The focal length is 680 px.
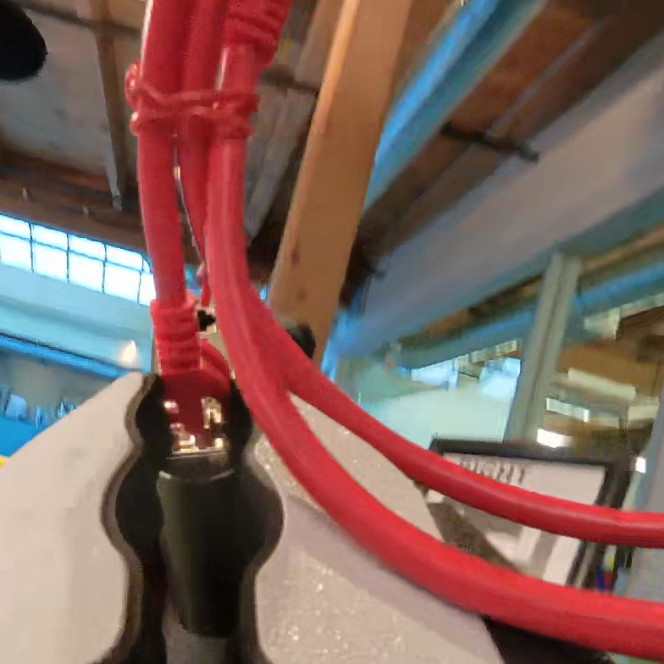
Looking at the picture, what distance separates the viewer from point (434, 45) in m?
2.79

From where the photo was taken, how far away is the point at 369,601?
78 mm

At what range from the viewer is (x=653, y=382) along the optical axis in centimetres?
413.1

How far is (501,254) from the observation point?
403.7 centimetres

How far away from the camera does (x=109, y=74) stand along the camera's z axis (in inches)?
179.30

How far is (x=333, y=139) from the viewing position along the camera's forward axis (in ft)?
6.74

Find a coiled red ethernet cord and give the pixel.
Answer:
(395,543)

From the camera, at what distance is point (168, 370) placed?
0.12 meters
